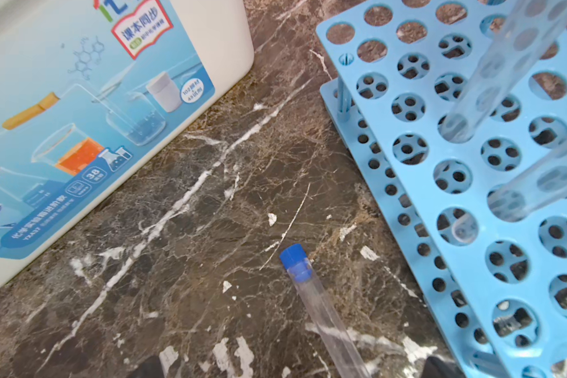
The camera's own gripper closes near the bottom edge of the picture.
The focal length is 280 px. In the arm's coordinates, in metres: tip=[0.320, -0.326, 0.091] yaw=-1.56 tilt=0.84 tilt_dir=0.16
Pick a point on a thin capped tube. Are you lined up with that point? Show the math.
Thin capped tube: pixel (333, 330)
Where the gripper would land if lowered vertically: (308, 352)
Offset right in the image: about 0.016 m
Offset up in the image: about 0.012 m
Image right, in the arm's axes = (cos(yaw), sin(yaw)) = (cos(-1.56), sin(-1.56)) = (0.011, -1.000)
Image up, in the arm's axes = (-sin(yaw), cos(yaw)) = (1.000, 0.011)
Move = offset right * image right + offset up * image up = 0.016 * (0.011, -1.000) + 0.012 * (1.000, 0.011) = (0.012, -0.016) m
Target = tip + move = (0.320, -0.326) + (0.012, -0.016) = (0.332, -0.342) m
Length of the move = sqrt(0.012^2 + (-0.016)^2) = 0.02000 m
Lined up (within 0.02 m)? 0.02000 >= 0.02, so no
